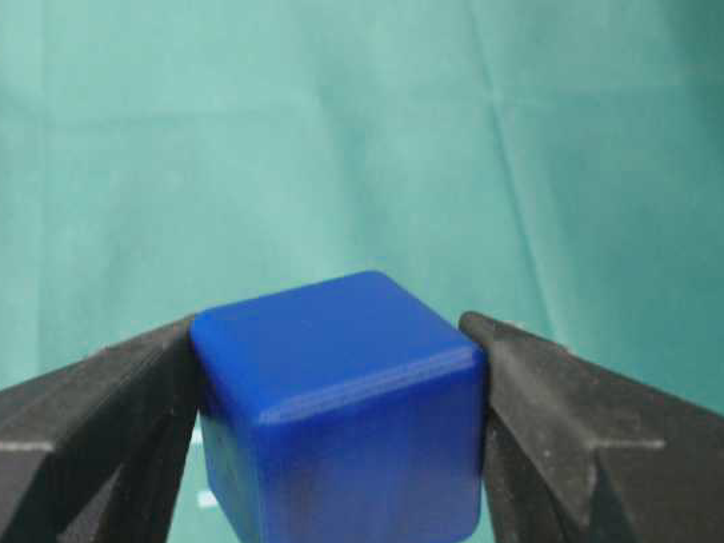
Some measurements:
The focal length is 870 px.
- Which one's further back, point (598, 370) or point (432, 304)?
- point (432, 304)
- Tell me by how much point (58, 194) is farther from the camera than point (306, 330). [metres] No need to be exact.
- 0.27 m
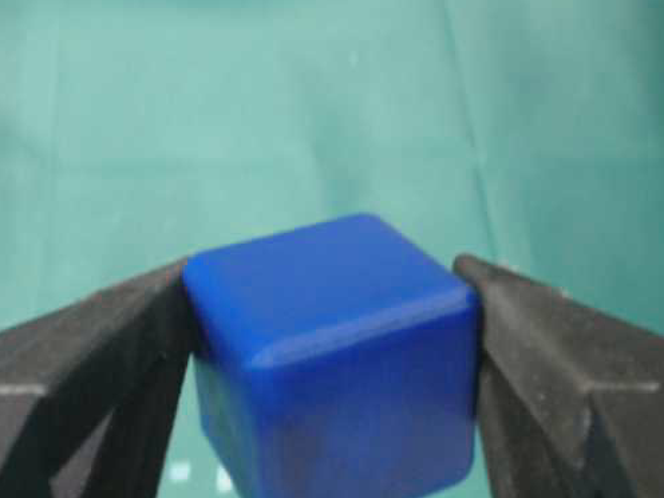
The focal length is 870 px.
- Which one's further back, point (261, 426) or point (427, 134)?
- point (427, 134)
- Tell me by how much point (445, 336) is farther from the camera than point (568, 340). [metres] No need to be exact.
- 0.03 m
